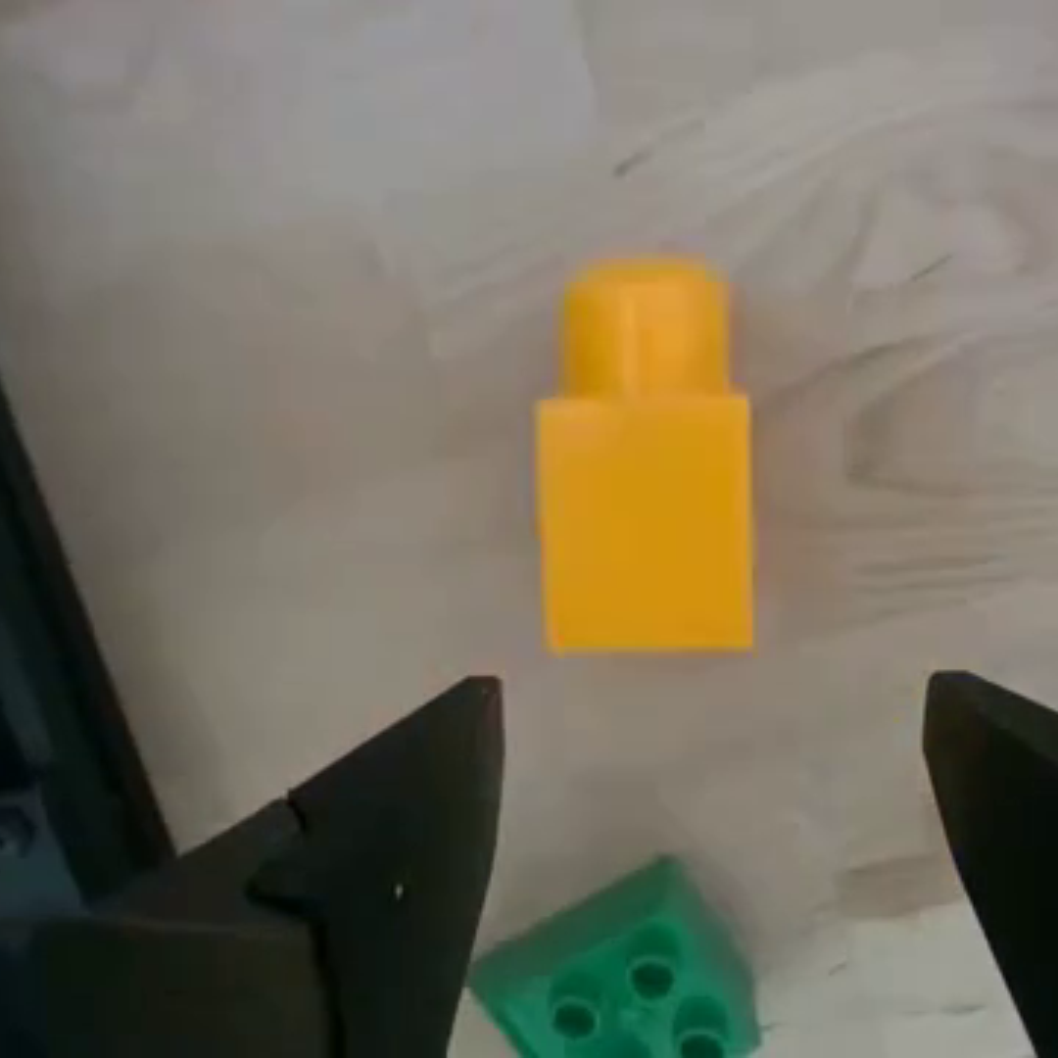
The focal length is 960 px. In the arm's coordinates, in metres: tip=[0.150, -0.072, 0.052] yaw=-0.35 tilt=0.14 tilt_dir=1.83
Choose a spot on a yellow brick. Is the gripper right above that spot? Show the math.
Yellow brick: at (648, 486)
Going straight down, the gripper lands at: (705, 604)
Error right in the image ≈ -0.010 m
Error up in the image ≈ 0.018 m
Image right, in the arm's axes = (cos(yaw), sin(yaw)) = (cos(-0.35), sin(-0.35)) = (0.939, -0.343)
Image up, in the arm's axes = (-sin(yaw), cos(yaw)) = (0.343, 0.939)
Move = error right · image right + error up · image up = -0.010 · (0.939, -0.343) + 0.018 · (0.343, 0.939) = (-0.003, 0.020) m
Goal = tip + move = (0.150, -0.072) + (-0.003, 0.020) = (0.147, -0.052) m
Length of the move = √((-0.003)² + 0.020²) = 0.02022 m
Lined up (within 0.02 m)? 0.02022 ≥ 0.02, so no
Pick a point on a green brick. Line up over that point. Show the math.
Green brick: at (609, 974)
Going straight down, the gripper lands at: (705, 604)
Error right in the image ≈ -0.017 m
Error up in the image ≈ -0.075 m
Image right, in the arm's axes = (cos(yaw), sin(yaw)) = (cos(-0.35), sin(-0.35)) = (0.939, -0.343)
Image up, in the arm's axes = (-sin(yaw), cos(yaw)) = (0.343, 0.939)
Move = error right · image right + error up · image up = -0.017 · (0.939, -0.343) + (-0.075) · (0.343, 0.939) = (-0.042, -0.065) m
Goal = tip + move = (0.150, -0.072) + (-0.042, -0.065) = (0.108, -0.137) m
Length of the move = √((-0.042)² + (-0.065)²) = 0.077 m
Lined up already (within 0.02 m)? 0.077 ≥ 0.02, so no
